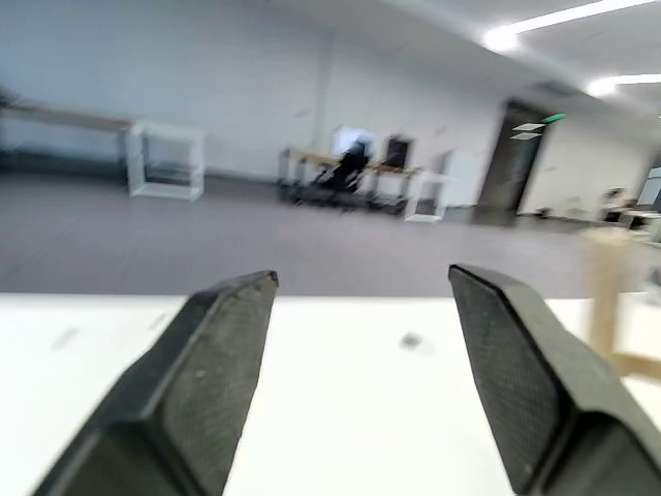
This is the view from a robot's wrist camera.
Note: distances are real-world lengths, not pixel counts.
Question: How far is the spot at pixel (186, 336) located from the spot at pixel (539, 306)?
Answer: approx. 2.8 in

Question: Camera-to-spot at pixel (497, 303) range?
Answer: approx. 2.7 in

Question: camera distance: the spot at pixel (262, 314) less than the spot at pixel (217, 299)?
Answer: no

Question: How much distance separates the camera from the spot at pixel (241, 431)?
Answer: approx. 3.0 in

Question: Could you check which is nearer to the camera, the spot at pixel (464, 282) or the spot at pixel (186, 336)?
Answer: the spot at pixel (186, 336)

